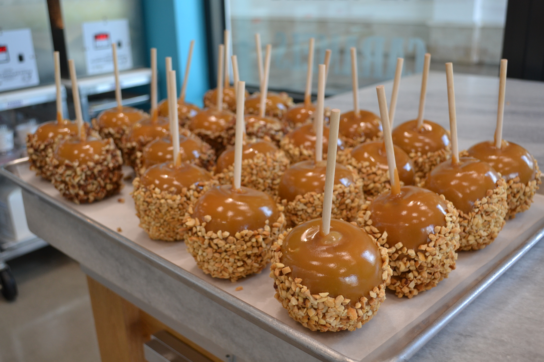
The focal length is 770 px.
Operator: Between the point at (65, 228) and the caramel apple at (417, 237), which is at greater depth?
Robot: That's the point at (65, 228).
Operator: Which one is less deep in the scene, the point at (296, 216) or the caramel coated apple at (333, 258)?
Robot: The caramel coated apple at (333, 258) is nearer.
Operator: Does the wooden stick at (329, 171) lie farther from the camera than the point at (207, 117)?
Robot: no
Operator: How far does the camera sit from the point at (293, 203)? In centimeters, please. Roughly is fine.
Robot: It's roughly 70 centimeters from the lens.
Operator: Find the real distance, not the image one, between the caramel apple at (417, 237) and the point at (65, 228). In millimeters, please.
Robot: That's roughly 398 millimeters.
